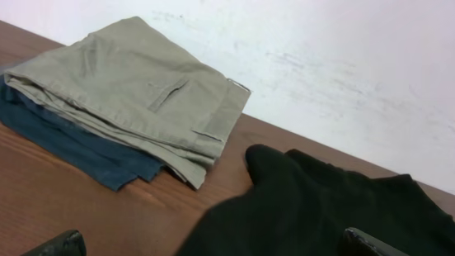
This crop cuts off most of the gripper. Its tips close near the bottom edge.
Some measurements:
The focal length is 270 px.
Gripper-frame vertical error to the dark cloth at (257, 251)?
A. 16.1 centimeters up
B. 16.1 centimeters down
B.
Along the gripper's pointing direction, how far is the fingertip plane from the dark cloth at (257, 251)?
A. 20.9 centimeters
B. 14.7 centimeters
B.
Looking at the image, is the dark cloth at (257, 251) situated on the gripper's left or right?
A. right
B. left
A.
